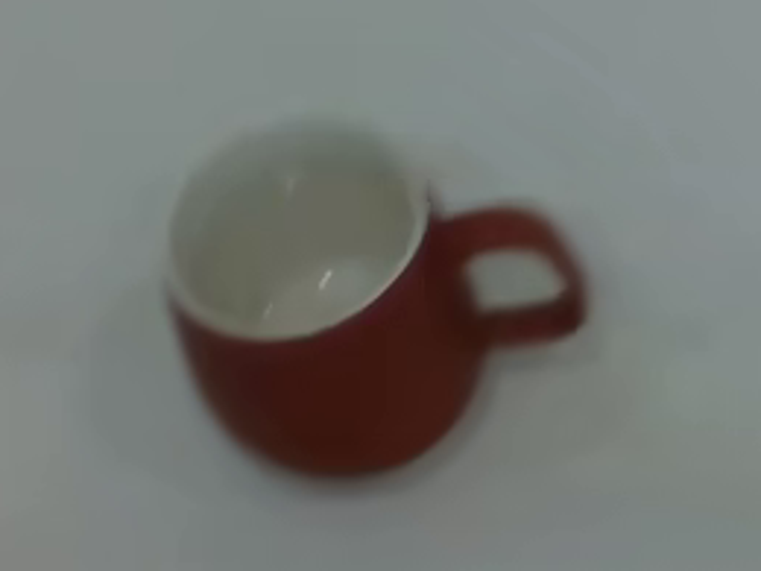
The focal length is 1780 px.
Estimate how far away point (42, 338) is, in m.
0.568
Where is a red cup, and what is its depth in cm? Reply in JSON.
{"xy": [335, 329], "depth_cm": 45.2}
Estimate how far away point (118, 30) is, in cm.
63.1
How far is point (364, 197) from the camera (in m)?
0.515
